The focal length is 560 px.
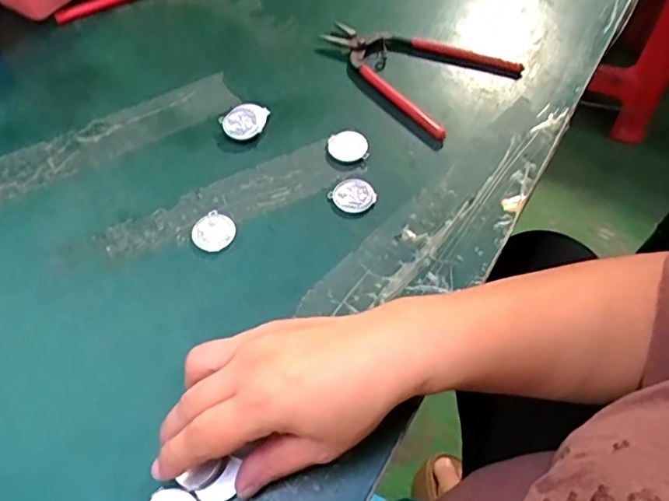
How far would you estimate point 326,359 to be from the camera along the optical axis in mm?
273

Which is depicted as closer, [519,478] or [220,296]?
[519,478]

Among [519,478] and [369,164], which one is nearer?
[519,478]

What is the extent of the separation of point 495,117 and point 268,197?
0.629ft

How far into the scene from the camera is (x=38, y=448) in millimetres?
317

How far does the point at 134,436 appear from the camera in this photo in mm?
319

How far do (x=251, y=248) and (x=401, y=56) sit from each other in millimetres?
221

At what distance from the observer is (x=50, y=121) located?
0.450m

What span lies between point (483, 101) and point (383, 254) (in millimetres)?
164

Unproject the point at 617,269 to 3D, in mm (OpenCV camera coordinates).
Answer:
(169, 11, 336)

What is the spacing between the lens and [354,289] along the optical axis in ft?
1.219

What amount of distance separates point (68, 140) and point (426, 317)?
0.315 m

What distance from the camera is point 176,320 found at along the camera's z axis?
0.358m

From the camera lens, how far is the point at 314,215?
0.402 meters

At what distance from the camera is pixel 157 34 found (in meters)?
0.504

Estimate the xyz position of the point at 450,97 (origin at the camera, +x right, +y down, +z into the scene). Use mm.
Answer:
(94, -124, 457)

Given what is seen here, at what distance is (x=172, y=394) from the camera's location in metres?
0.331

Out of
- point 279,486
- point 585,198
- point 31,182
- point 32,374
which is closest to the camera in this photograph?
point 279,486

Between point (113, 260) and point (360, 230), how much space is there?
17.0 centimetres

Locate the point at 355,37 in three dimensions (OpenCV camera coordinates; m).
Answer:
(0.018, -0.183, 0.483)

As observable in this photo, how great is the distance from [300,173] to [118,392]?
0.196 meters

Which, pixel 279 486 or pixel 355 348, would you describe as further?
pixel 279 486

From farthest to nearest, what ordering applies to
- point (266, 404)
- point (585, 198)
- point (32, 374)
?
point (585, 198), point (32, 374), point (266, 404)
